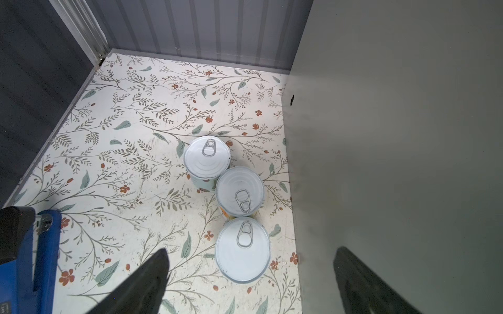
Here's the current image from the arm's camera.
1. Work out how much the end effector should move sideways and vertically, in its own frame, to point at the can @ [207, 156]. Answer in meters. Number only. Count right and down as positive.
[-0.07, 0.04]
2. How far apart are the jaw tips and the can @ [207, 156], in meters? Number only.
0.21
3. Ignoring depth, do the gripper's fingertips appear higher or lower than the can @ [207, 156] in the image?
lower
